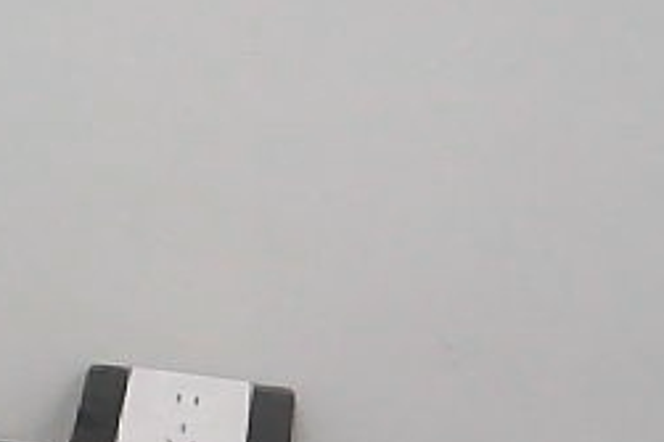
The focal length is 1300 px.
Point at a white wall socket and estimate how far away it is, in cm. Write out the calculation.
Position in the image: (181, 419)
Edge pixels: (121, 416), (246, 434)
Size in pixels = sqrt((246 - 121)^2 + (434 - 416)^2) = 126 px
Physical size ≈ 8.5 cm
Distance = focal length * physical size / size in pixels = 1300 * 8.5 / 126 = 87.7 cm
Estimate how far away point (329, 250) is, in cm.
88.2
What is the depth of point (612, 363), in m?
0.89
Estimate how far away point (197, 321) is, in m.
0.90
